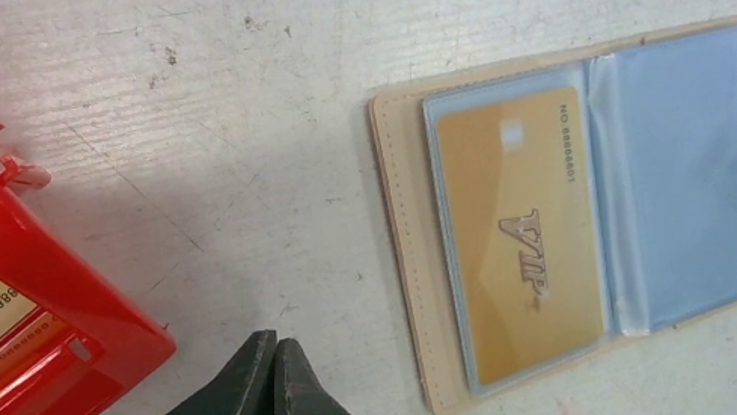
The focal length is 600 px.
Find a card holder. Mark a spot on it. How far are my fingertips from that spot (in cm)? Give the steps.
Where the fingertips would meet: pixel (275, 349), depth ≈ 14.9 cm
Card holder: pixel (668, 213), depth ≈ 20.2 cm
Ahead = object depth − fingertip depth = 20.2 − 14.9 = 5.3 cm
Right of the fingertips ≈ 13.3 cm
Down from the fingertips ≈ -4.0 cm
Distance = √(ahead² + right² + down²) = √(5.3² + 13.3² + (-4.0)²) = 14.9 cm
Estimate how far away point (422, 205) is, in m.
0.180
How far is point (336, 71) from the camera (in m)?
0.172
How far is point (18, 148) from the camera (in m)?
0.152
